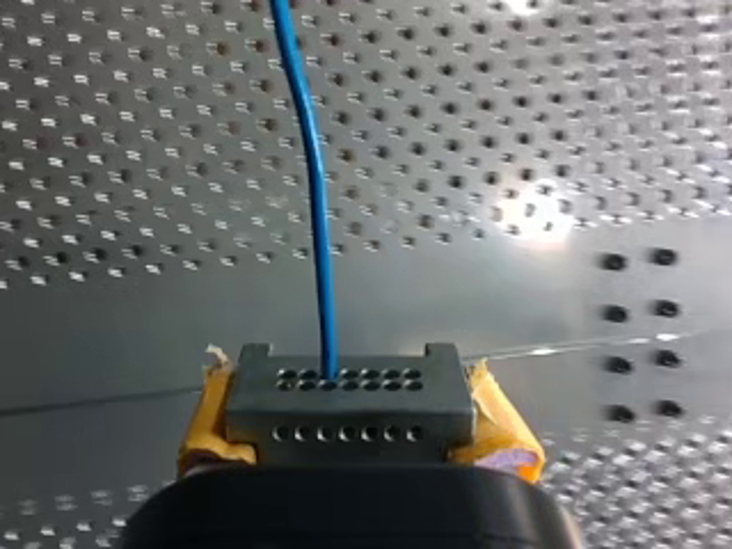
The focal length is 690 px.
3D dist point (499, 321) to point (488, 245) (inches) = 1.7
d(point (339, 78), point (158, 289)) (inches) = 5.9
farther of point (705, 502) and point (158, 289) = point (705, 502)
